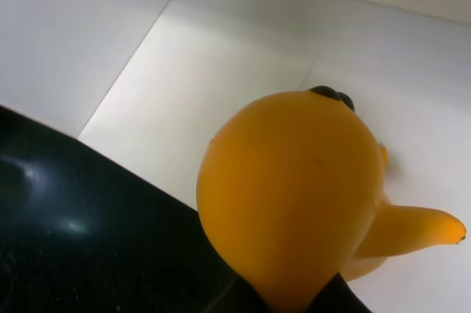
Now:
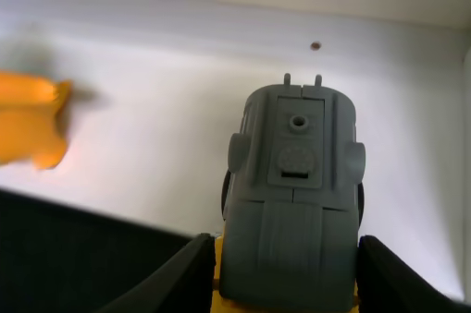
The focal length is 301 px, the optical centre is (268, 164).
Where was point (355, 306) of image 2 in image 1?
on the gripper
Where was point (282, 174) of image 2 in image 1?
out of view
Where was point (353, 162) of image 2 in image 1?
out of view
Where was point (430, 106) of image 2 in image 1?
out of view
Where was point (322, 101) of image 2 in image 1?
out of view
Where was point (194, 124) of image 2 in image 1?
out of view
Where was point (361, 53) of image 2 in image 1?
out of view
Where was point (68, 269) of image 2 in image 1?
out of view
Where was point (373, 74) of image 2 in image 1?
out of view
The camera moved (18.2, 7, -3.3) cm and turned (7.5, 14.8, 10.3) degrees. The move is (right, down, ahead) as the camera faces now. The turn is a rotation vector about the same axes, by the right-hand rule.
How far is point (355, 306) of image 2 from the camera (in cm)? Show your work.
In image 1: it moves with the camera, so can't triangulate
Depth by eye ≈ 8.5 cm
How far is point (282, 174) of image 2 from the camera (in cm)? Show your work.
In image 1: out of view, so can't triangulate
Depth by eye ≈ 9.2 cm
